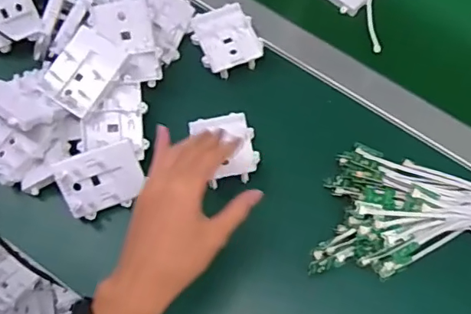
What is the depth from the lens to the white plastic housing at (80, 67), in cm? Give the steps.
Edge pixels: (108, 40), (58, 104)
Physical size across the line of sight ~ 8.4 cm
Size in the image = sqrt((108 - 58)**2 + (104 - 40)**2) = 81 px
Focal length ~ 500 px
Depth = focal length * physical size / size in the image = 500 * 8.4 / 81 = 51.9 cm
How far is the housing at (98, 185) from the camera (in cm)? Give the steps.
Edge pixels: (61, 195), (141, 167)
Physical size across the line of sight ~ 8.7 cm
Size in the image = sqrt((141 - 61)**2 + (195 - 167)**2) = 85 px
Depth = focal length * physical size / size in the image = 500 * 8.7 / 85 = 51.2 cm
